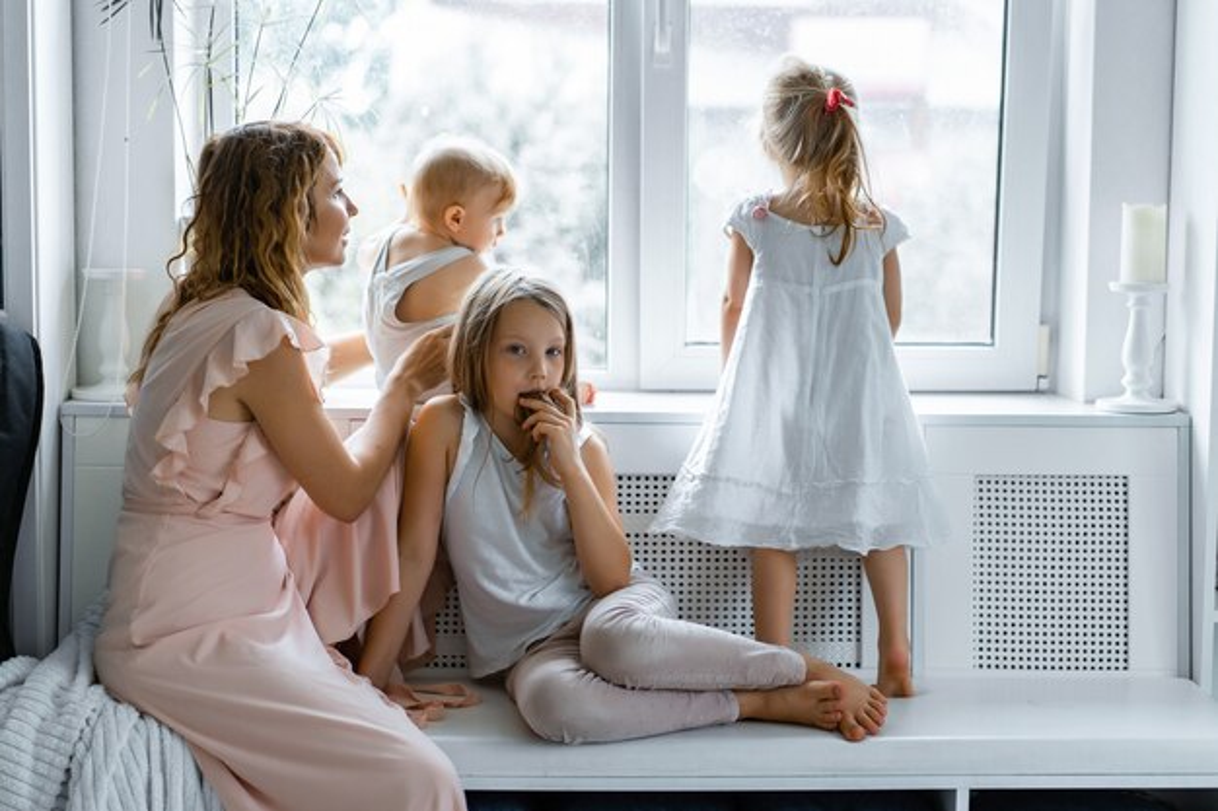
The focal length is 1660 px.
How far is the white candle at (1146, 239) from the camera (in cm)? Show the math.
Edges: (1144, 203), (1142, 285)
Physical size ≈ 13.5 cm
Size in pixels = √((1144 - 1142)² + (285 - 203)²) = 82 px
Depth = focal length · physical size / size in pixels = 1660 · 13.5 / 82 = 273.3 cm
